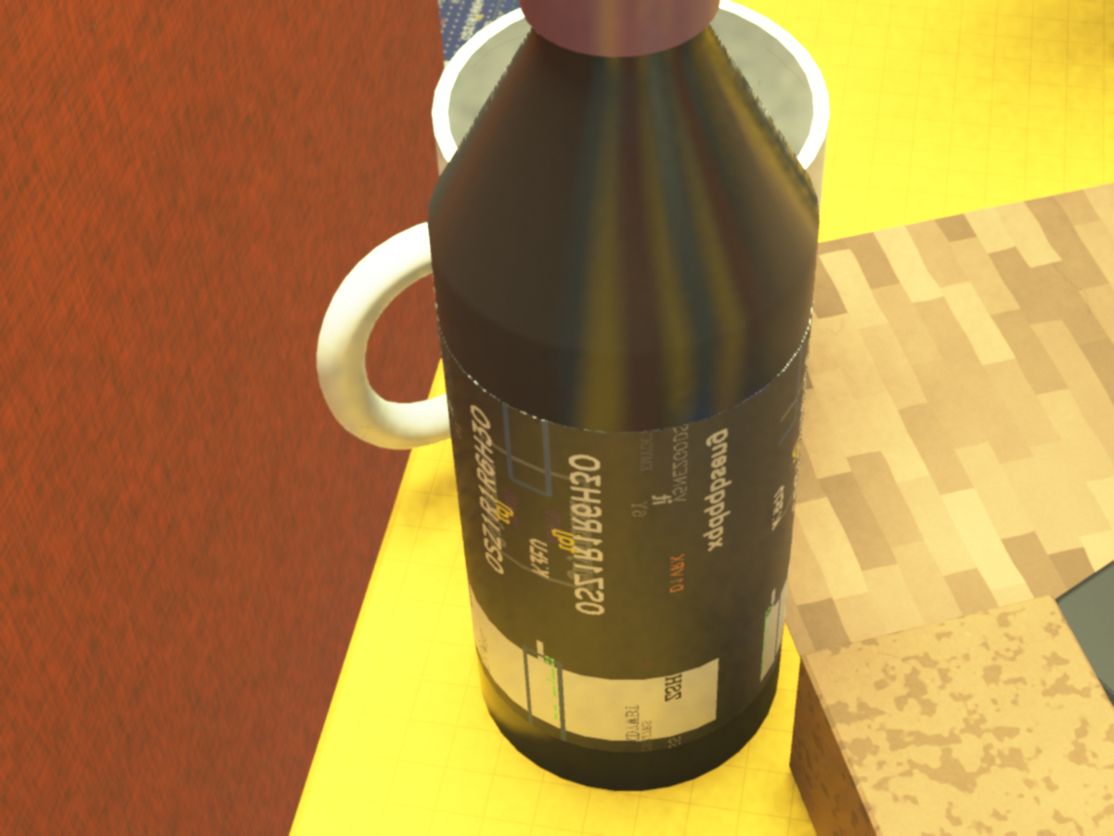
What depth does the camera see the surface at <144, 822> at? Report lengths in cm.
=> 103.4 cm
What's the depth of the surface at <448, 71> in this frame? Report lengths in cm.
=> 40.8 cm
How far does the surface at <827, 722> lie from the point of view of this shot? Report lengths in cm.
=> 35.3 cm
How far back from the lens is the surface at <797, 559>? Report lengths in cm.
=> 42.7 cm
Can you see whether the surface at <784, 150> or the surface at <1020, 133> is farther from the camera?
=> The surface at <1020, 133>
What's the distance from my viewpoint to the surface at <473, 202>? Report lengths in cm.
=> 30.0 cm
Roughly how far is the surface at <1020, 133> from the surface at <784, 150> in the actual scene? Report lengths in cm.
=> 23.6 cm
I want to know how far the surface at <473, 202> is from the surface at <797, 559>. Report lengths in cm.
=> 15.7 cm
